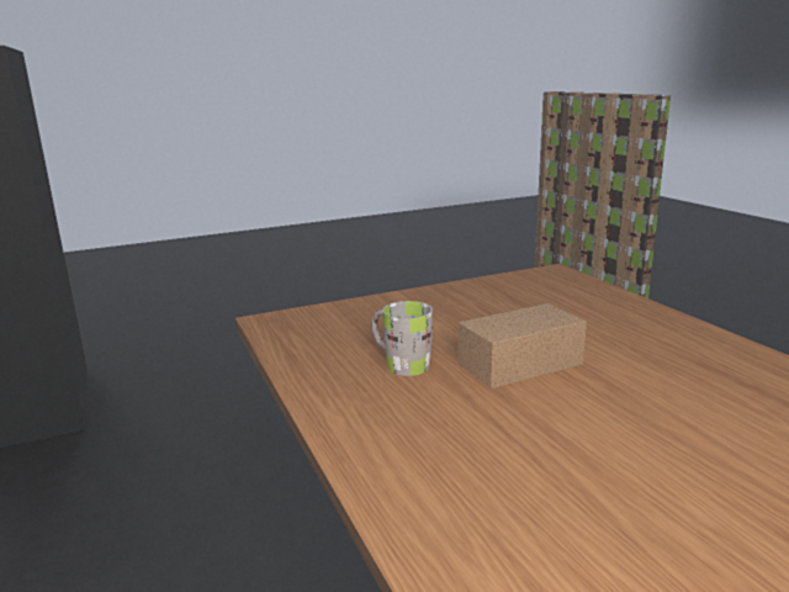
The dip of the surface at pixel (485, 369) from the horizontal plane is 90 deg.
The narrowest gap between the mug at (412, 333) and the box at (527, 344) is 4 centimeters.
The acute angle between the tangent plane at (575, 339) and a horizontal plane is 90 deg.
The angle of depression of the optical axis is 19 deg.
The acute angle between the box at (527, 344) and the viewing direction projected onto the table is 64 deg.
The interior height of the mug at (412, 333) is 10 centimeters.
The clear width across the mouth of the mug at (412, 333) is 8 centimeters.
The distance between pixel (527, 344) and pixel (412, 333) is 18 centimeters.
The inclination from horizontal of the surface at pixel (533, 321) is 0 deg.
